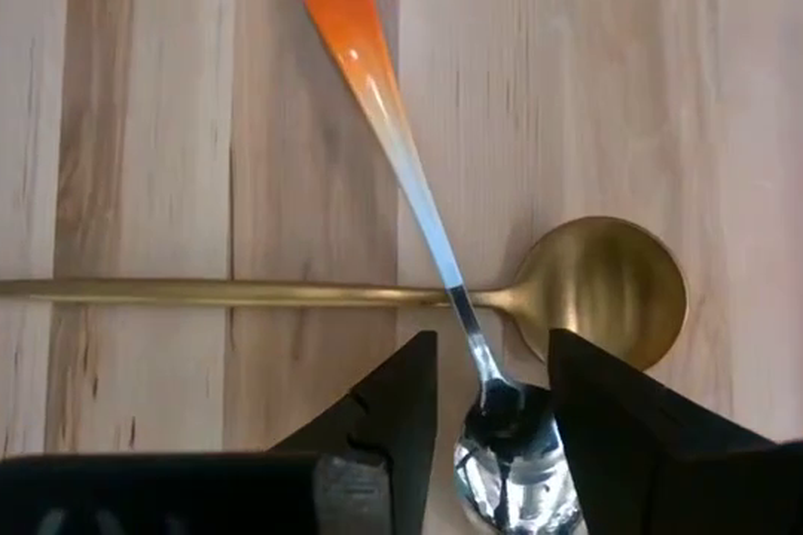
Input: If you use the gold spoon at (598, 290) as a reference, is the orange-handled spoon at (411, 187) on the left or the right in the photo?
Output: Left.
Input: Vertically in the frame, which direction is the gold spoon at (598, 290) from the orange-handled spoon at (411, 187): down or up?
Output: Down.
